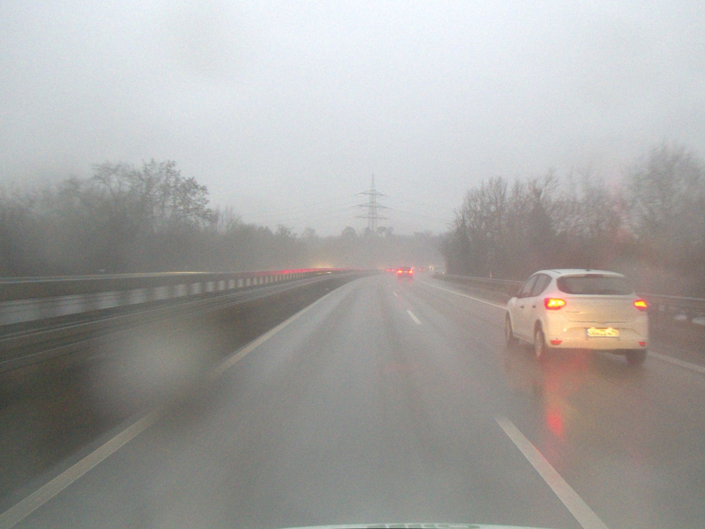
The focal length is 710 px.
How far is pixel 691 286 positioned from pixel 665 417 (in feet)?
5.96

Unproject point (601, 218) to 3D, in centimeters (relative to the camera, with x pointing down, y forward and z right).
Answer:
(-62, 989, 352)

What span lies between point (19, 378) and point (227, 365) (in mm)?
2865

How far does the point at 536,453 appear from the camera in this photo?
5877mm

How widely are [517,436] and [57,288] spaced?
18.2 ft

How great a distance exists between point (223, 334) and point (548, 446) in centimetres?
997

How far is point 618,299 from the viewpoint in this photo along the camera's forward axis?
390 inches

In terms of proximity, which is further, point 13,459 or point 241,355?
point 241,355

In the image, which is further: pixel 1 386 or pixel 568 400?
pixel 568 400

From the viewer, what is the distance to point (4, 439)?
20.0 ft

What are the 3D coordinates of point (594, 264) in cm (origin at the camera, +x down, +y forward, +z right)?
(1, 1012, 349)

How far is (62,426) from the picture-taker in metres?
6.61

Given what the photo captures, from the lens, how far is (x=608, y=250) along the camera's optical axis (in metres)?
10.0

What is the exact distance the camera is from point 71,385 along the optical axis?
858 cm

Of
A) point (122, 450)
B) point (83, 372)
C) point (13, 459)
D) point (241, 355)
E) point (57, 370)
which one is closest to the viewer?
point (13, 459)

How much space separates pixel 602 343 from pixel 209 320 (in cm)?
1010

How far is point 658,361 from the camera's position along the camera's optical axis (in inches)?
389

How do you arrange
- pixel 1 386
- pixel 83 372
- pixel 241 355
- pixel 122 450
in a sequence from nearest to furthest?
pixel 122 450, pixel 1 386, pixel 83 372, pixel 241 355

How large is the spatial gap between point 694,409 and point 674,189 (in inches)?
1108

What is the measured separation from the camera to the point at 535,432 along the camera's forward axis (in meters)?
6.49

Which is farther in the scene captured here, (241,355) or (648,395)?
(241,355)

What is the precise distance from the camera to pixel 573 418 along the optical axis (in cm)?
987

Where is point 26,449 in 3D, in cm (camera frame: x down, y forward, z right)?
(141, 582, -260)
